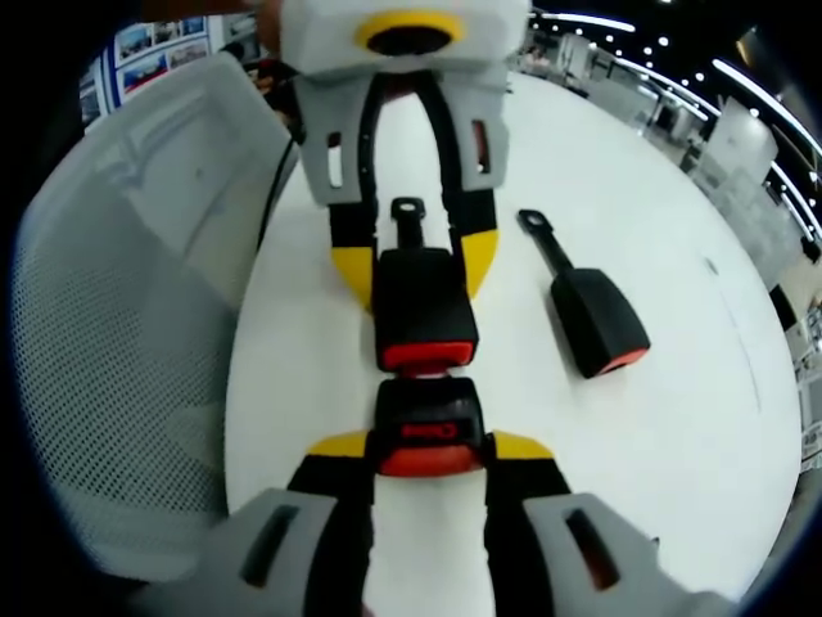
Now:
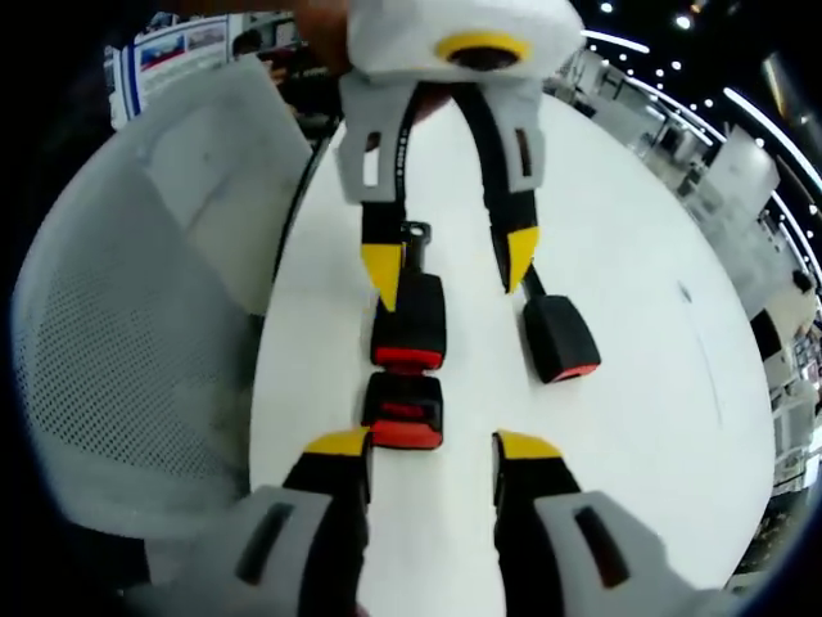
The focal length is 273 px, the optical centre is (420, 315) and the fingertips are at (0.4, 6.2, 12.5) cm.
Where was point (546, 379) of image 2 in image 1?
[589, 373]
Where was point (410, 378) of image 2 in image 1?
[431, 382]
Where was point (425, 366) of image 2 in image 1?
[451, 363]
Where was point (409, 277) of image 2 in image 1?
[404, 259]
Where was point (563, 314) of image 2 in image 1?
[598, 289]
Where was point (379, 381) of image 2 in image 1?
[390, 391]
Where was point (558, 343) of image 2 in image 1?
[599, 326]
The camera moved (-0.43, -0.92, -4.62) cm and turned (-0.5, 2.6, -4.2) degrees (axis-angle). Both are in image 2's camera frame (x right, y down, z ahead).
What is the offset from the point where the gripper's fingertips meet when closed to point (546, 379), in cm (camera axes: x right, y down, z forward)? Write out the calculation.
Match in image 1: (589, 373)
Lens distortion: too large to triangulate
Depth by eye ~ 19.0 cm
Right of the camera ~ 9.7 cm
Down from the camera ~ 5.0 cm
Offset = (right, down, depth) - fingertips = (9.7, 5.0, 19.0) - (0.4, 6.2, 12.5) = (9.3, -1.2, 6.5) cm
Is that point where the fingertips would close? no
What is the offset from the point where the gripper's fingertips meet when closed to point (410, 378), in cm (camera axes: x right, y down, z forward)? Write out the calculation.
Match in image 1: (431, 382)
Lens distortion: small
Corrected for the turn = (431, 382) rotated by (0.5, -2.6, 4.2) degrees = (414, 380)
Parallax in x = 414 - 410 = 4 px, too small to triangulate
Depth by eye ~ 16.4 cm
Right of the camera = (x - centre x) * depth / focal length = (410 - 420) * 16.4 / 273 = -0.6 cm
Down from the camera = (y - centre y) * depth / focal length = (378 - 315) * 16.4 / 273 = 3.8 cm
Offset = (right, down, depth) - fingertips = (-0.6, 3.8, 16.4) - (0.4, 6.2, 12.5) = (-1.0, -2.4, 3.9) cm
Is that point where the fingertips would close? no
